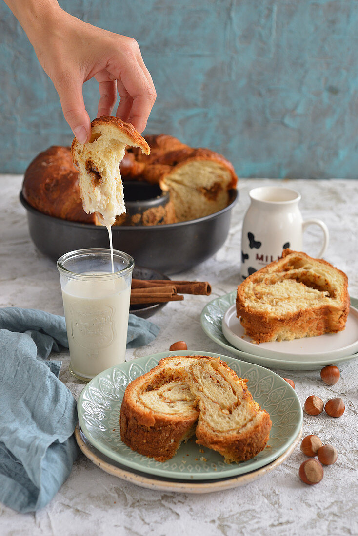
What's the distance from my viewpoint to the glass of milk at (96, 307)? Roughly 29.5 in
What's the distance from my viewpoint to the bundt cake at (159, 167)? Roughly 43.7 in
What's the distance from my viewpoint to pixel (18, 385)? Roughly 28.0 in
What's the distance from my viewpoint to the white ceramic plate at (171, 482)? Roughly 24.2 in
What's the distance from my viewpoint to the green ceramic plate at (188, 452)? Roughly 25.7 in
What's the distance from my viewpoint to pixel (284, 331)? Roughly 32.2 in
